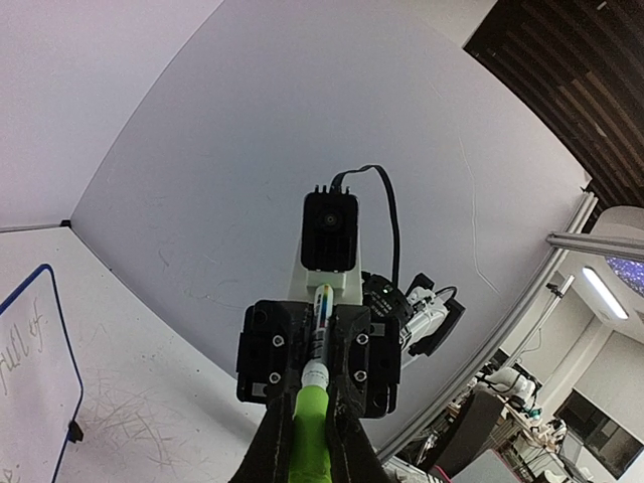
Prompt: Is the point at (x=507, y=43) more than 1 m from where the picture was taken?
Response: yes

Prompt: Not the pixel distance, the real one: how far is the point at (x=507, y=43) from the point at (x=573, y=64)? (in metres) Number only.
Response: 0.48

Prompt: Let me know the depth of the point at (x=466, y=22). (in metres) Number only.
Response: 1.40

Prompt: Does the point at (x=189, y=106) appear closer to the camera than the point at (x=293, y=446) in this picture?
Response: no

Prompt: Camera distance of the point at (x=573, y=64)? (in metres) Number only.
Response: 1.44

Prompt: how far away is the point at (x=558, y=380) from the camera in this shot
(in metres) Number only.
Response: 3.86

